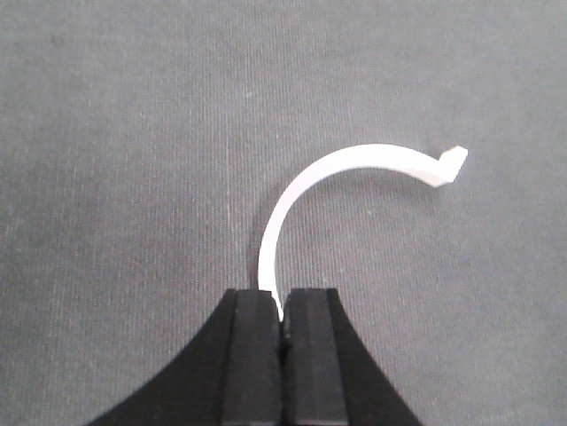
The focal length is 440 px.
1. Which of the spot at pixel x=262, y=32 and the spot at pixel x=96, y=294 is at the front, depth-wise? Answer in JSON.
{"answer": "spot at pixel x=96, y=294"}
2. Camera distance of the spot at pixel x=470, y=118? Answer in millimeters. Answer in JSON.
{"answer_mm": 325}
3. How far back from the lens is the spot at pixel x=285, y=125? Answer in millimeters. Answer in JSON.
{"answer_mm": 299}
4. please estimate depth for the spot at pixel x=21, y=55
Answer in millimeters. Answer in JSON.
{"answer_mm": 283}
5. Give the depth of the spot at pixel x=231, y=235 relative to the camera. Answer in millimeters. Answer in JSON.
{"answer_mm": 273}
6. What depth would a depth sensor at the camera report for the spot at pixel x=310, y=323? Answer in millimeters. Answer in JSON.
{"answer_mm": 93}
7. Distance, the spot at pixel x=310, y=323 to the spot at pixel x=231, y=235? Answer in millimeters. Answer in JSON.
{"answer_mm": 183}
